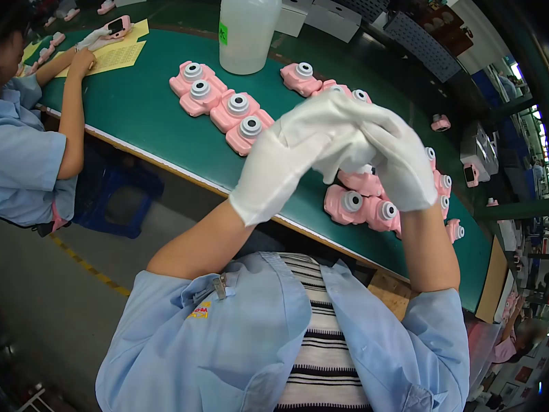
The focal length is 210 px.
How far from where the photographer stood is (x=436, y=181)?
422 mm

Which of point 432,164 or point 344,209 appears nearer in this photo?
point 344,209

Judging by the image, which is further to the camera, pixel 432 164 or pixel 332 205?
pixel 432 164

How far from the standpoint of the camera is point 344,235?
14.41 inches

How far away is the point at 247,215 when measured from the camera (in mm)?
215

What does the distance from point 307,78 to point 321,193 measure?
23.1 cm

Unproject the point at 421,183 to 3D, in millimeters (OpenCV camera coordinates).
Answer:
(152, -25, 179)

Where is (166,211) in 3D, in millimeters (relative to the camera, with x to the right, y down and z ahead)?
(-608, 25, 1073)

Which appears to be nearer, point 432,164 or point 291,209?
point 291,209

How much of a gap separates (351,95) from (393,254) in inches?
13.27

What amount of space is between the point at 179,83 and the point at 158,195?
79.2cm

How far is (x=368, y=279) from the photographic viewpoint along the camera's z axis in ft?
2.302

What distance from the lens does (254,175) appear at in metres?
0.201

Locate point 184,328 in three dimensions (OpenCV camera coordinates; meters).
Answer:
(-0.083, 0.114, 0.159)

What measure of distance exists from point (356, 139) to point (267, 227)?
40.8 cm

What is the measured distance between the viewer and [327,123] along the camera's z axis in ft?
0.645

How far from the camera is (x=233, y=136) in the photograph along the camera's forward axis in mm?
322

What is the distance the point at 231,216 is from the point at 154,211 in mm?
953

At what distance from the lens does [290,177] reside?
0.193 metres

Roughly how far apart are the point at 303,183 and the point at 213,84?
24.0 cm

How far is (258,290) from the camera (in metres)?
0.218
